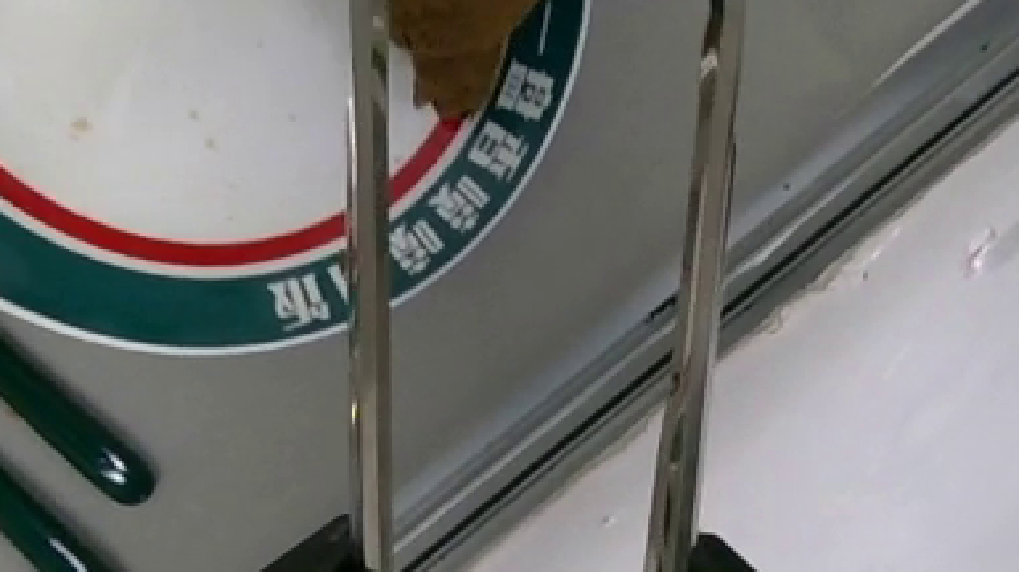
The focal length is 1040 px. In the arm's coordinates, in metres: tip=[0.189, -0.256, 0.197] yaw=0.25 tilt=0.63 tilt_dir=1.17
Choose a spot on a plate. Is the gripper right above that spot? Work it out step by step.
Plate: at (115, 51)
Going straight down, the gripper lands at: (306, 278)
Error right in the picture ≈ -0.041 m
Error up in the picture ≈ 0.060 m
Picture right, in the arm's axes = (cos(yaw), sin(yaw)) = (cos(0.25), sin(0.25)) = (0.969, 0.247)
Picture up, in the arm's axes = (-sin(yaw), cos(yaw)) = (-0.247, 0.969)
Move = error right × picture right + error up × picture up = -0.041 × (0.969, 0.247) + 0.060 × (-0.247, 0.969) = (-0.055, 0.048) m
Goal = tip + move = (0.189, -0.256) + (-0.055, 0.048) = (0.134, -0.208) m
Length of the move = √((-0.055)² + 0.048²) = 0.073 m
Lined up (within 0.02 m)? 0.073 ≥ 0.02, so no
